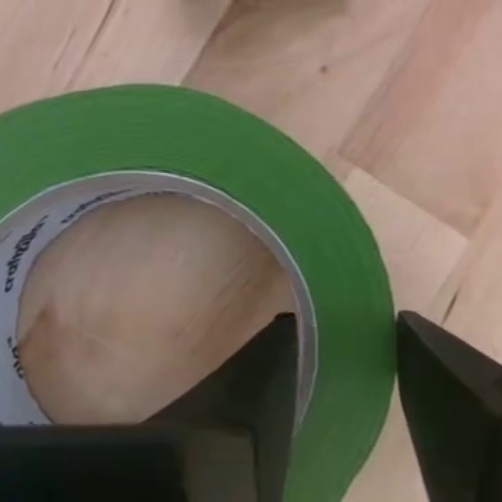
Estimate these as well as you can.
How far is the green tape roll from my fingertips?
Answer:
68mm
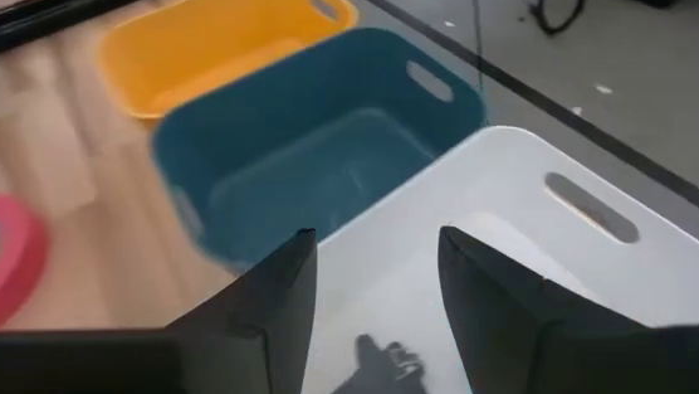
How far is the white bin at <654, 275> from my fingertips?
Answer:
180mm
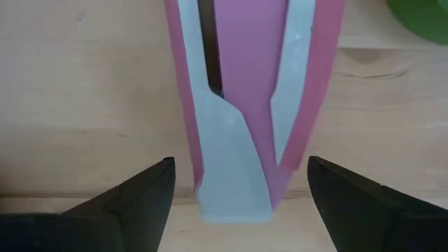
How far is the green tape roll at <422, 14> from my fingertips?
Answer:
107mm
